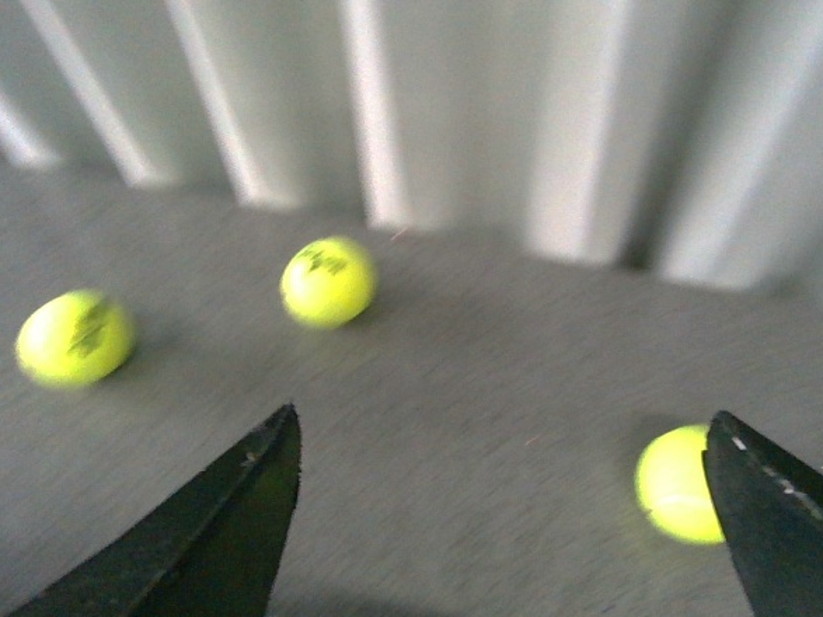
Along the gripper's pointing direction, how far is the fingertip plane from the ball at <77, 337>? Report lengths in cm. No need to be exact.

approx. 27 centimetres

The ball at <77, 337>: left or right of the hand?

left

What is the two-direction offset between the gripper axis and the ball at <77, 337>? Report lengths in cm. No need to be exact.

29 centimetres to the left, 17 centimetres down

